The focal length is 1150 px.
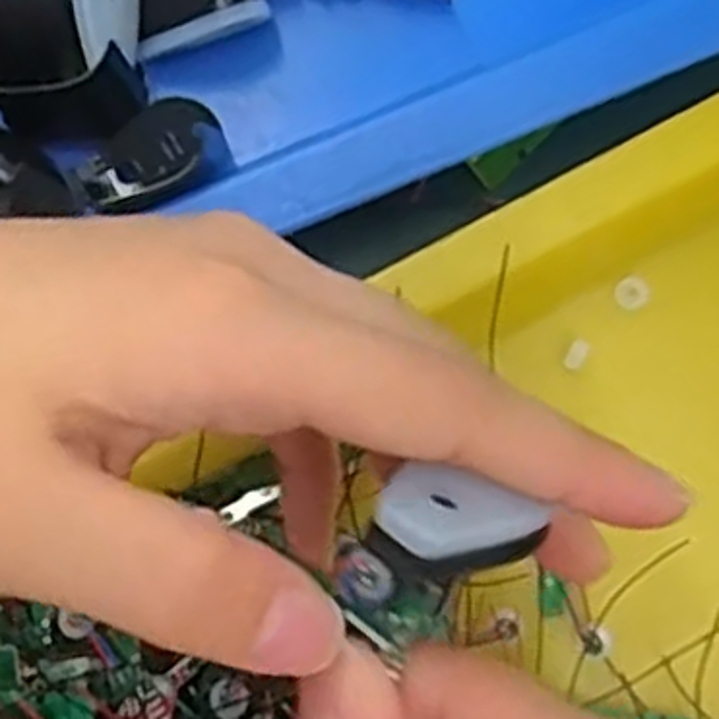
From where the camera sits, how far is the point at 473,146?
0.826 ft

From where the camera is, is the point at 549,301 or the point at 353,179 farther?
the point at 549,301

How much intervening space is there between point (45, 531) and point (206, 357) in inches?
1.26

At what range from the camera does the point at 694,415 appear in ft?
0.926

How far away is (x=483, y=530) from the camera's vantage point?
0.566ft

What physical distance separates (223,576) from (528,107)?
0.138m

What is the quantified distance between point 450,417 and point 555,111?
0.107m

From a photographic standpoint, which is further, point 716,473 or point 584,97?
point 716,473

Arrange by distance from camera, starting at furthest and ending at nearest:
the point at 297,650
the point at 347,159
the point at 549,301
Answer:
the point at 549,301, the point at 347,159, the point at 297,650

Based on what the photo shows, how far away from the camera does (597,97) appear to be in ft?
0.827

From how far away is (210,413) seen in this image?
166mm

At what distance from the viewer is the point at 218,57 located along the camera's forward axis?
295mm

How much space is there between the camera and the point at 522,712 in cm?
17.1

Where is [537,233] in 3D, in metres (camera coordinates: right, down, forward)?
(0.040, -0.028, 0.258)

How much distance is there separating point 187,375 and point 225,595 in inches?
1.20

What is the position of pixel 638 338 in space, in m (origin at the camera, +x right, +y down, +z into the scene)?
(0.068, -0.005, 0.283)

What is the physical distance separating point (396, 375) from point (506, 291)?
10.0 centimetres

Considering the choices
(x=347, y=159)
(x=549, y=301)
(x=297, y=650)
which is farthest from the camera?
(x=549, y=301)

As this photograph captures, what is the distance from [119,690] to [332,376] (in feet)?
0.398

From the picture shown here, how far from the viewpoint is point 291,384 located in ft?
0.537

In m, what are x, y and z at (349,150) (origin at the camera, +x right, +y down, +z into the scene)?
(-0.002, -0.046, 0.250)

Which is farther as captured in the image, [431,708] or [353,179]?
[353,179]

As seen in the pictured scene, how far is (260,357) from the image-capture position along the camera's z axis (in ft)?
0.533
